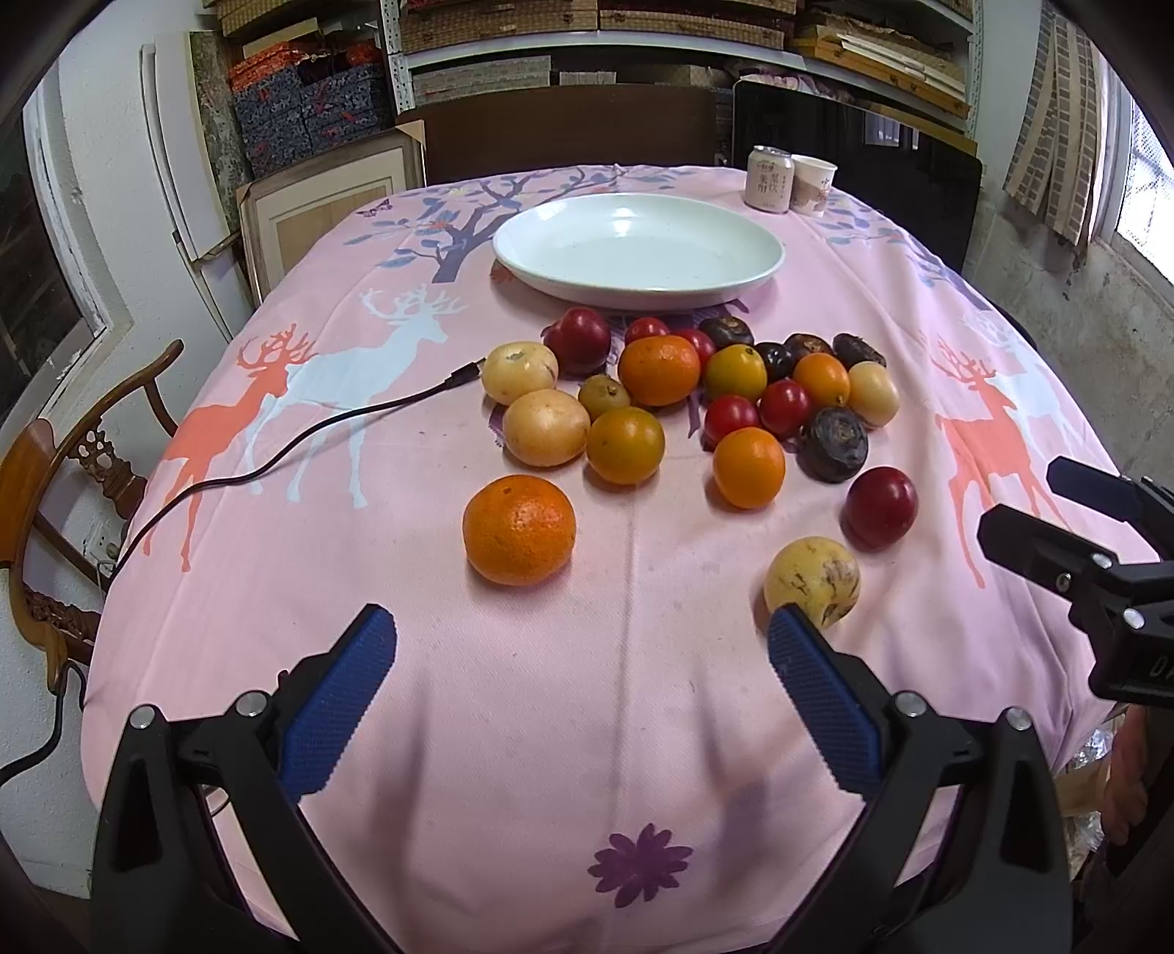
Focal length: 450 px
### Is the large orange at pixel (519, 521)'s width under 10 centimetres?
yes

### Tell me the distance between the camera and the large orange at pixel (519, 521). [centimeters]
16.8 centimetres

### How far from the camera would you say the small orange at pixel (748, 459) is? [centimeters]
19.3 centimetres

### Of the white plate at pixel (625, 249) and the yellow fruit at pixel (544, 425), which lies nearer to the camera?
the yellow fruit

